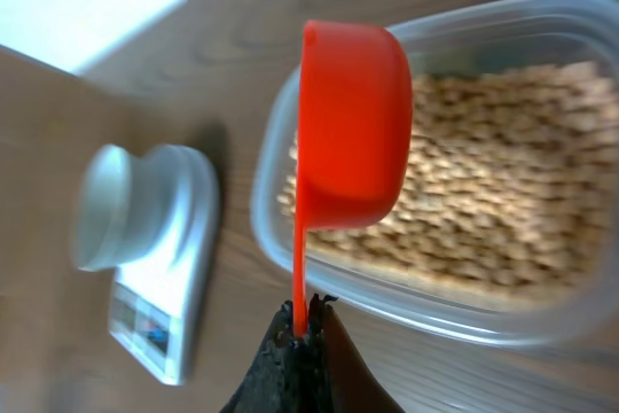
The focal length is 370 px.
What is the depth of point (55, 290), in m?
0.692
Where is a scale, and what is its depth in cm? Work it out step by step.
Position in the image: (158, 281)
Edge pixels: (143, 365), (185, 147)
Size in pixels = sqrt((185 - 143)^2 + (365 - 147)^2) = 222 px
Real size ≈ 22.2 cm
Distance from the camera = focal length * real size / size in pixels = 370 * 22.2 / 222 = 37.0 cm
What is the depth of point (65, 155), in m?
0.869
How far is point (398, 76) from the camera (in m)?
0.095
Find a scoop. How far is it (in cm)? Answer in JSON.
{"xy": [355, 104], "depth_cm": 9.1}
